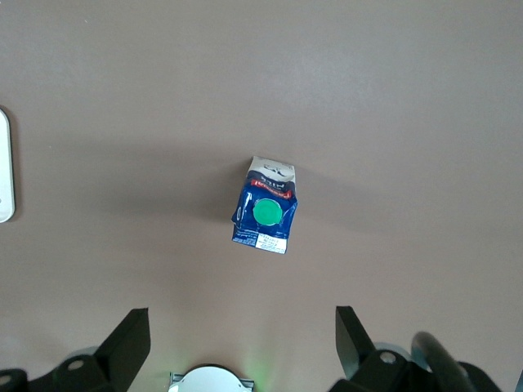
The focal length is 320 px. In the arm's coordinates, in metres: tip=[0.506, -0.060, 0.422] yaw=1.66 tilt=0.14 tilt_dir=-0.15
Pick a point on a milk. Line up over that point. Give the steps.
Milk: pixel (267, 214)
Where the gripper would land: (258, 200)
Gap right in the picture ≈ 0.011 m
Gap up in the picture ≈ -0.016 m
Picture right, in the arm's axes = (cos(yaw), sin(yaw)) = (cos(1.66), sin(1.66)) = (-0.089, 0.996)
Picture up, in the arm's axes = (-sin(yaw), cos(yaw)) = (-0.996, -0.089)
Move = gap right × picture right + gap up × picture up = 0.011 × (-0.089, 0.996) + (-0.016) × (-0.996, -0.089) = (0.015, 0.012) m
New position = tip + move = (0.506, -0.060) + (0.015, 0.012) = (0.521, -0.048) m
Length of the move = √(0.015² + 0.012²) = 0.019 m
Lined up before the move (within 0.02 m)? 0.019 < 0.02, so yes
